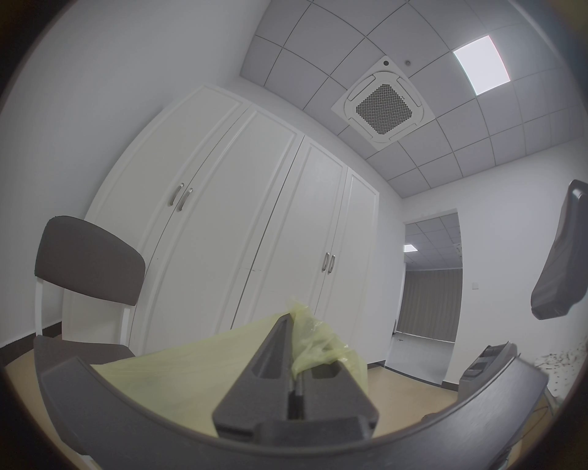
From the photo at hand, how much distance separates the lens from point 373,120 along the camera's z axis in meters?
1.54

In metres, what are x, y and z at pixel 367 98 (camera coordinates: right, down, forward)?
(0.821, -1.518, 1.316)

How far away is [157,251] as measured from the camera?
19.76 inches

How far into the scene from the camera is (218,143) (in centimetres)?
67.7

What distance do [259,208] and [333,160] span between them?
0.66 m

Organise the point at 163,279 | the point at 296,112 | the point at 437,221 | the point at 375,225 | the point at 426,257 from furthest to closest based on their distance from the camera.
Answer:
the point at 426,257 > the point at 437,221 > the point at 296,112 > the point at 375,225 > the point at 163,279

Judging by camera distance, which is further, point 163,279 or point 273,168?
point 273,168

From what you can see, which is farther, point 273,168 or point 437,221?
point 437,221

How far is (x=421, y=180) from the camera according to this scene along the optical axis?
2087 millimetres

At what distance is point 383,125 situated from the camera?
154.3 cm

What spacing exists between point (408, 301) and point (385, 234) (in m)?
5.51

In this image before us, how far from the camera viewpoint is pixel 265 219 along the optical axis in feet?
2.42

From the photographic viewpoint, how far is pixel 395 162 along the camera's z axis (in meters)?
2.02

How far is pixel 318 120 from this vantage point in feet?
6.13

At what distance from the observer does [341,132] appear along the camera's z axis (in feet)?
6.38

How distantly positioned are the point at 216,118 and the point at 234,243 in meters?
0.69

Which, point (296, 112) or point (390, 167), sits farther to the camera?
point (390, 167)

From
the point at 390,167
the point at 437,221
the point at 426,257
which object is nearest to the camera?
the point at 390,167

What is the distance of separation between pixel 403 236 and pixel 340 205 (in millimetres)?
2169

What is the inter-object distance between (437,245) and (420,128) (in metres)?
3.74

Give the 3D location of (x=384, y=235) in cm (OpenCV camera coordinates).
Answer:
(131.2, -0.3, 212.3)

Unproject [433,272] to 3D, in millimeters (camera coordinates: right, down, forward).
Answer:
(5632, 1485, 5007)

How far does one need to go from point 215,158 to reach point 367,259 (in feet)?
3.62
